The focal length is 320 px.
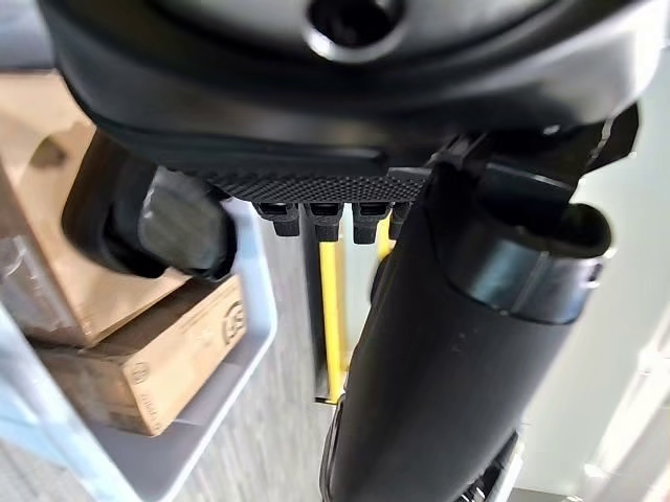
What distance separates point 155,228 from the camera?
0.393 m

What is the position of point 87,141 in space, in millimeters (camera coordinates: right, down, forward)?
(-305, -142, 370)

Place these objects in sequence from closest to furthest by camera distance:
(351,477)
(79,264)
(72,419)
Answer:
(351,477) < (72,419) < (79,264)

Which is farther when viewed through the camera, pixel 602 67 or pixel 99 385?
pixel 99 385

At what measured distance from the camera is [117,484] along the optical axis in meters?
0.364

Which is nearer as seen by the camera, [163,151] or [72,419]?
[163,151]

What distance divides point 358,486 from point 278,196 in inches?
3.42

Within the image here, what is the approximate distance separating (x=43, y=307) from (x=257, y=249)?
31.9 centimetres

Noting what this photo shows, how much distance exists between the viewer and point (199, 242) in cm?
48.1

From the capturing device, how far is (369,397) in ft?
0.238

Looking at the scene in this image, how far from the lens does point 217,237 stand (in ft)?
1.712

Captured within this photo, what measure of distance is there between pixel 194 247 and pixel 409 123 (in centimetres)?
48.4

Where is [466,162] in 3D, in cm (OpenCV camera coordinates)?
(1.9, -1.7, 5.2)

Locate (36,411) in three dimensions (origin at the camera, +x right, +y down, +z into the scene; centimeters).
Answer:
(-30.9, 14.6, 30.8)

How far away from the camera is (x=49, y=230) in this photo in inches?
13.87

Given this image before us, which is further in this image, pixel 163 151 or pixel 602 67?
pixel 163 151

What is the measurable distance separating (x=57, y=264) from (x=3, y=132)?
0.143 m

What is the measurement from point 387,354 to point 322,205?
3.24 inches

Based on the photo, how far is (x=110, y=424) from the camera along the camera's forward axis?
472 millimetres

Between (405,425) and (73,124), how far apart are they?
0.469 m

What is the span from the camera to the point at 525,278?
0.049 meters

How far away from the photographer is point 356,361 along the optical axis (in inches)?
3.00

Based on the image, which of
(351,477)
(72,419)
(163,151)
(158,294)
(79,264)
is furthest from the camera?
(158,294)
